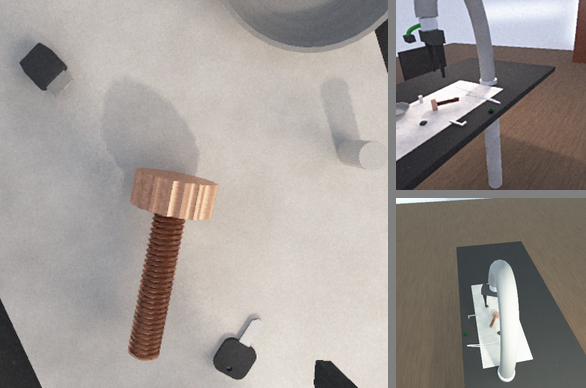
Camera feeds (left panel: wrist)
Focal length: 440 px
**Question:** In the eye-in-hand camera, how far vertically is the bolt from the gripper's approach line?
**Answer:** 12 mm up

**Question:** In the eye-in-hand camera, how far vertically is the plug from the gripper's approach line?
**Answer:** 114 mm up

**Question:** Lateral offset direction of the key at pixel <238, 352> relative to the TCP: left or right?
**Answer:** right

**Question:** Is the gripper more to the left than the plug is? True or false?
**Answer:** false

